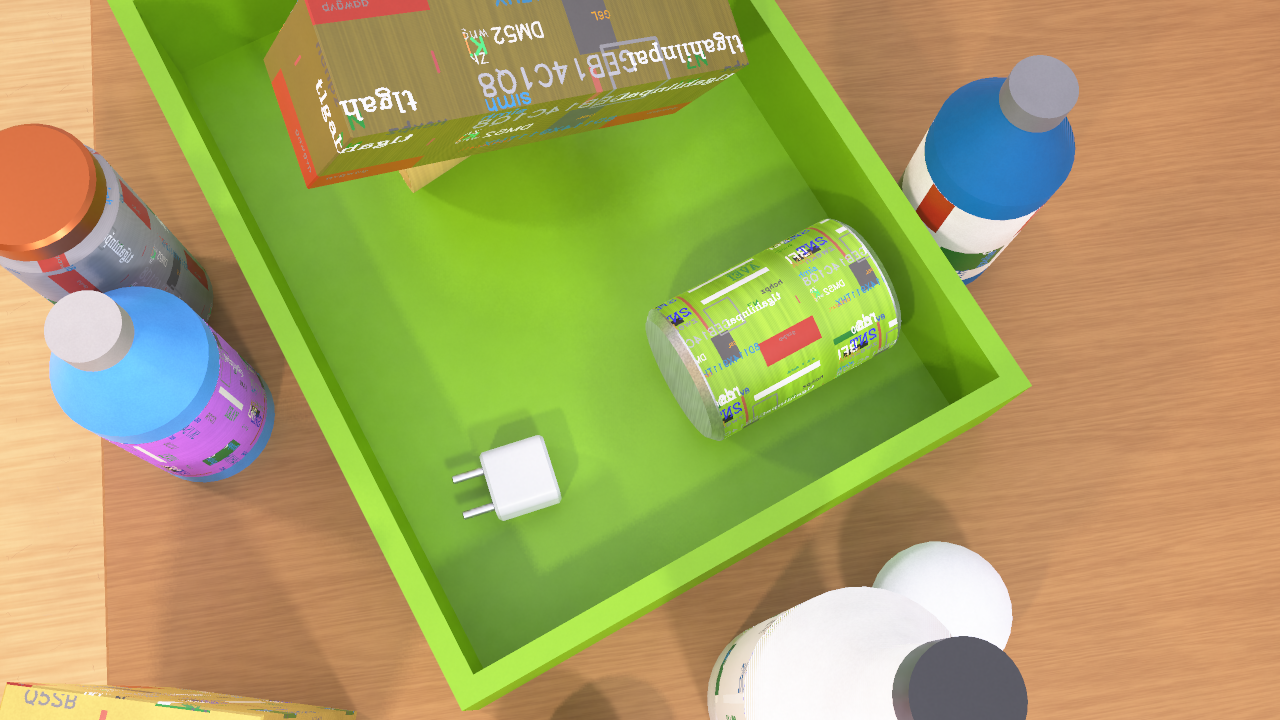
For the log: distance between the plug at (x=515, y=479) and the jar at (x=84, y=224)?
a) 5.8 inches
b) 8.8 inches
b) 8.8 inches
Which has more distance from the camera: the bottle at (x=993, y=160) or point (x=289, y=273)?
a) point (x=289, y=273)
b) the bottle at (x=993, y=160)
a) point (x=289, y=273)
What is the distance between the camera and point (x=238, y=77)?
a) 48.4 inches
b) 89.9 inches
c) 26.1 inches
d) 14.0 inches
c) 26.1 inches
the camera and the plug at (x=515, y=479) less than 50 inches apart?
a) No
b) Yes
b) Yes
